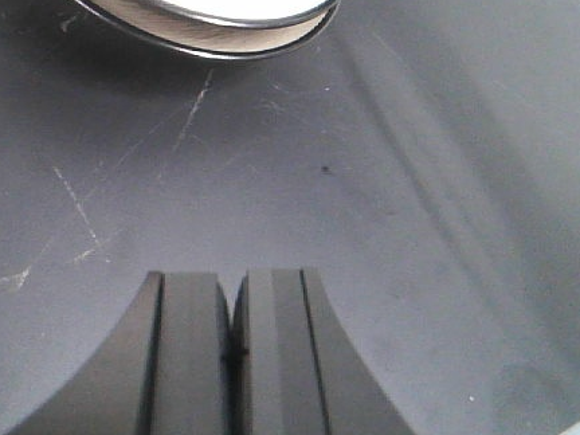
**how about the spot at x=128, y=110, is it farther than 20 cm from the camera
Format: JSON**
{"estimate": true}

